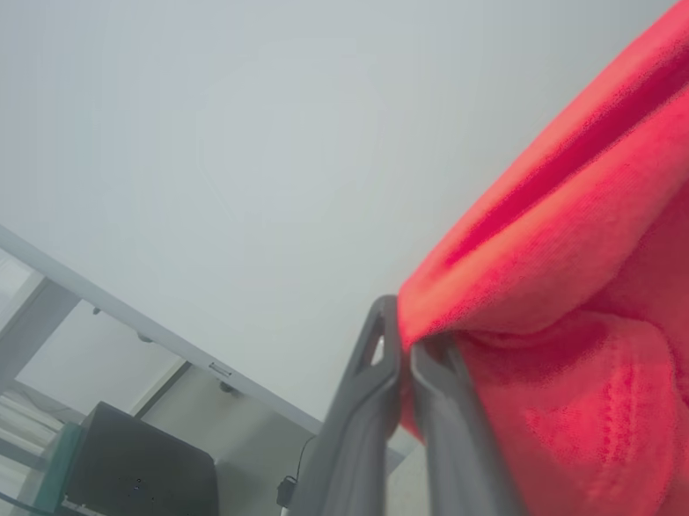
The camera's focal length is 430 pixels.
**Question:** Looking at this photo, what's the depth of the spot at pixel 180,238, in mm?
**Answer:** Looking through the camera, the spot at pixel 180,238 is about 539 millimeters away.

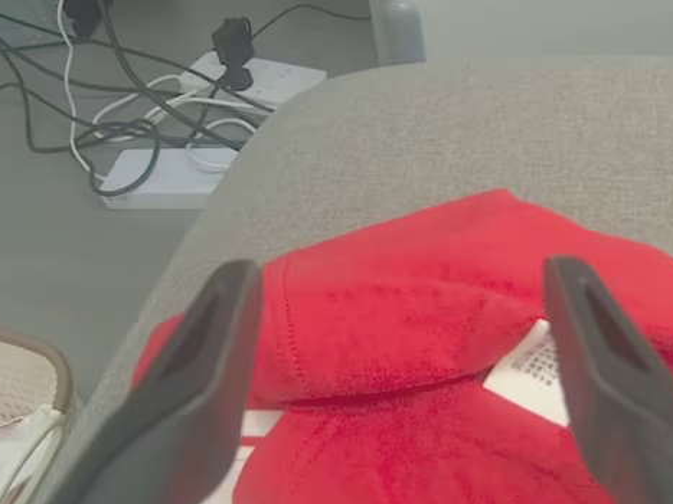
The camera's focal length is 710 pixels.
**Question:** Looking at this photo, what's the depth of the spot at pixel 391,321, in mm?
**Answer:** Looking through the camera, the spot at pixel 391,321 is about 200 millimeters away.

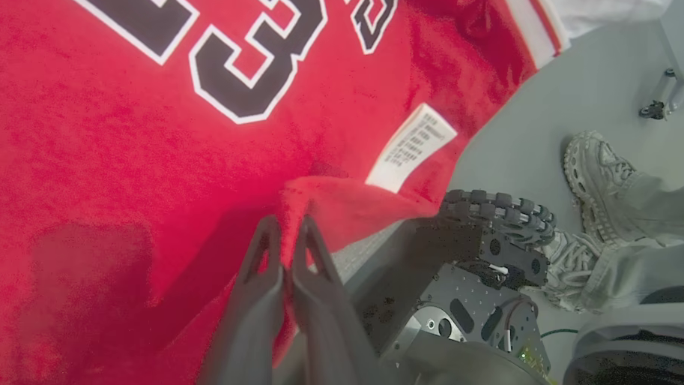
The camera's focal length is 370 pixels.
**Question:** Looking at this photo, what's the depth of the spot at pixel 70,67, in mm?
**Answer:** Looking through the camera, the spot at pixel 70,67 is about 116 millimeters away.

